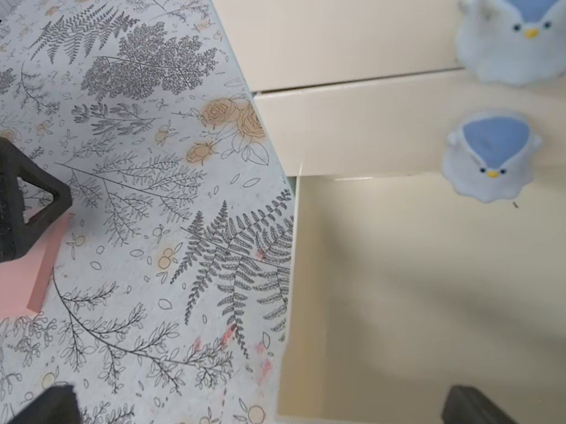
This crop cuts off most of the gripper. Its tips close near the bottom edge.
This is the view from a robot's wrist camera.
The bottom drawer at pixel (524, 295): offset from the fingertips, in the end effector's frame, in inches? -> right by 4.9 in, down by 1.5 in, forward by 3.3 in
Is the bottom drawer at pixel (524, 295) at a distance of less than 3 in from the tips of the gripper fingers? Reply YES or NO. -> NO
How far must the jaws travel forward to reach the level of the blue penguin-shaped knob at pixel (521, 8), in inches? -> 1.3 in
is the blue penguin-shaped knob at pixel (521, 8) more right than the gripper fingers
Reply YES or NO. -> YES
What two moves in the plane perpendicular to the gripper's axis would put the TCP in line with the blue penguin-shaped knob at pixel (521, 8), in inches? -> right by 2.3 in, up by 3.2 in
